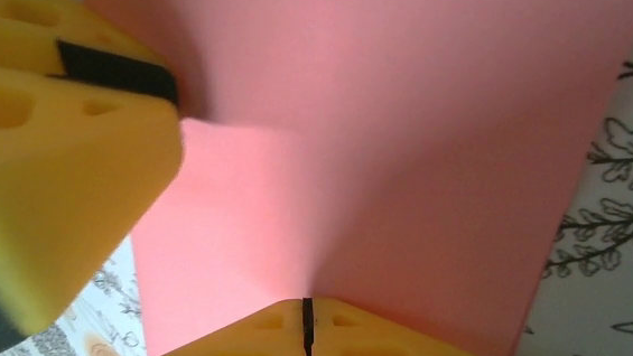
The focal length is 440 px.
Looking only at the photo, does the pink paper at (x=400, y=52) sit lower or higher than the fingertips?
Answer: higher
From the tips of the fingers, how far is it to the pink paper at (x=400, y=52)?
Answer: approximately 60 millimetres
